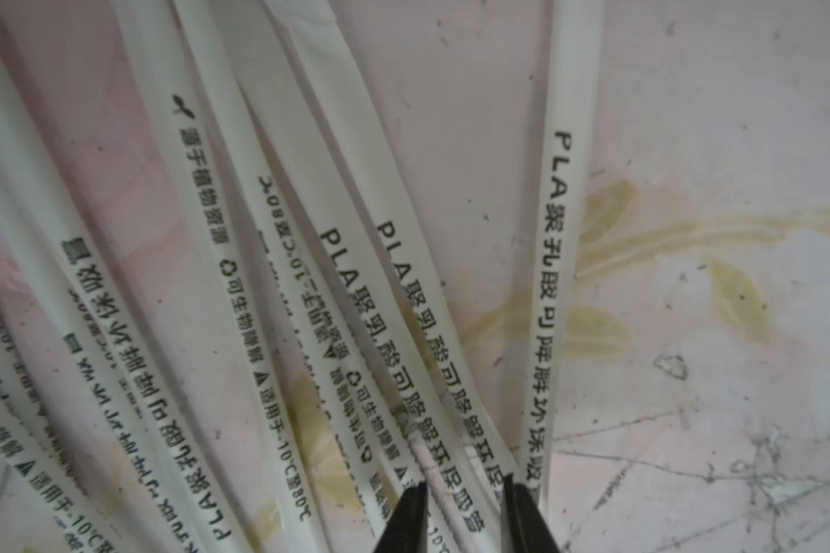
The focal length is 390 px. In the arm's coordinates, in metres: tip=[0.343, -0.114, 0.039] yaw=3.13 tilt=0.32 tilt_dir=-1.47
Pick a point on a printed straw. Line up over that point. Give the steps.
Printed straw: at (463, 425)
Where the gripper would land: (470, 460)
Offset right in the picture ≈ -0.002 m
Offset up in the picture ≈ 0.010 m
Picture right, in the arm's axes = (cos(yaw), sin(yaw)) = (cos(3.13), sin(3.13)) = (-1.000, 0.012)
Picture up, in the arm's axes = (-sin(yaw), cos(yaw)) = (-0.012, -1.000)
Move = offset right × picture right + offset up × picture up = -0.002 × (-1.000, 0.012) + 0.010 × (-0.012, -1.000) = (0.002, -0.010) m
Goal = tip + move = (0.343, -0.114) + (0.002, -0.010) = (0.345, -0.124) m
Length of the move = √(0.002² + (-0.010)²) = 0.010 m
Lined up already (within 0.02 m)? 0.010 < 0.02, so yes
